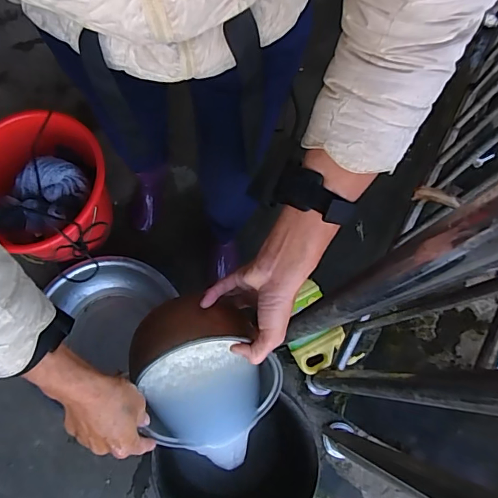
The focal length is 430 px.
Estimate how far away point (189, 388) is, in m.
0.45
